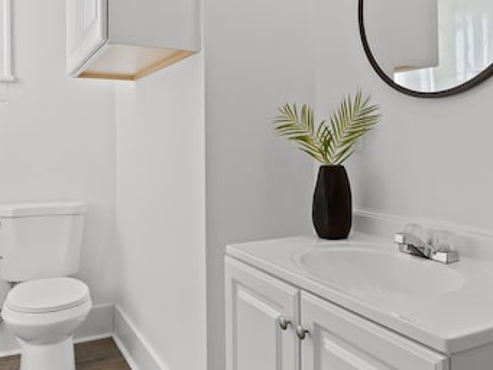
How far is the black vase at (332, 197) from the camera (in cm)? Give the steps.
Edges: (332, 164), (332, 240)
Actual size ≈ 22.5 cm
Apparent size = 240 - 164 = 76 px
Focal length ≈ 490 px
Depth = focal length · actual size / apparent size = 490 · 22.5 / 76 = 145.1 cm
